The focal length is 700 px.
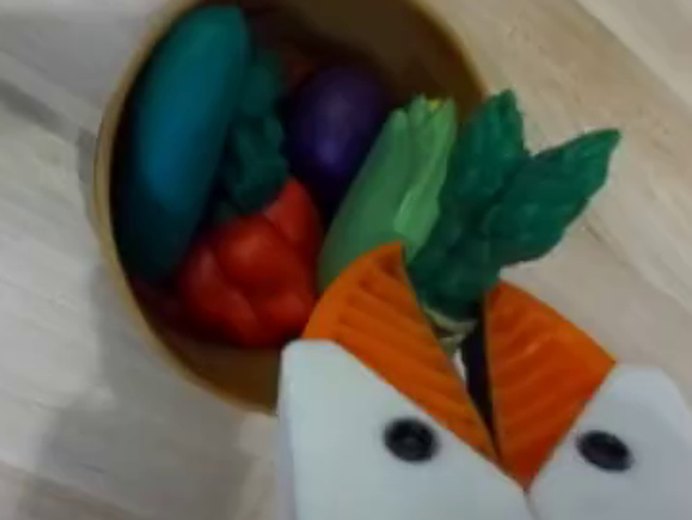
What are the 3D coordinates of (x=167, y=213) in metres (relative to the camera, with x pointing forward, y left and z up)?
(0.224, 0.058, 0.015)

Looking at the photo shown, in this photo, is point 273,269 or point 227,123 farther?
point 273,269

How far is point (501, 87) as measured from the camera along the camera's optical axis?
381 millimetres

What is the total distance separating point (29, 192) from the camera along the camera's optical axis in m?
0.279

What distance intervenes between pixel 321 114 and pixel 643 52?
9.51 inches

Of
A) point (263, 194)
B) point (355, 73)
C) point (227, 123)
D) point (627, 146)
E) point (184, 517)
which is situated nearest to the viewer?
point (227, 123)

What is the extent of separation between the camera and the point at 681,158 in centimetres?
43.9

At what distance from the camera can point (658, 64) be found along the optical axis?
429mm

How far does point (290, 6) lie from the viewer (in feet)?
0.850

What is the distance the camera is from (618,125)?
0.417 meters

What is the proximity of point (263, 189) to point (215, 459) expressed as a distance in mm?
138

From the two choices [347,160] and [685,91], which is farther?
[685,91]

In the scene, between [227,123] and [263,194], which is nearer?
[227,123]

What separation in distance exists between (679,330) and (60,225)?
35.7 centimetres

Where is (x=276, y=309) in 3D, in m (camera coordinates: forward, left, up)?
(0.260, 0.026, -0.019)

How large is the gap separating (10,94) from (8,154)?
0.080ft

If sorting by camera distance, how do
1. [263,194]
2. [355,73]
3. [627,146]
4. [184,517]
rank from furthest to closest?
[627,146], [184,517], [355,73], [263,194]

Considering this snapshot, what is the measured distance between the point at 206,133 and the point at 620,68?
28.7 cm

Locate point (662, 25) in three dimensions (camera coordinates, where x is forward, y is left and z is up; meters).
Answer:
(0.430, -0.178, 0.132)

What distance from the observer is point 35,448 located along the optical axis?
28.0 centimetres

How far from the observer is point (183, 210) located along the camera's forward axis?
0.226 m

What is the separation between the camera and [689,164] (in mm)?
441

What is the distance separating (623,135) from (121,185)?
1.000 feet
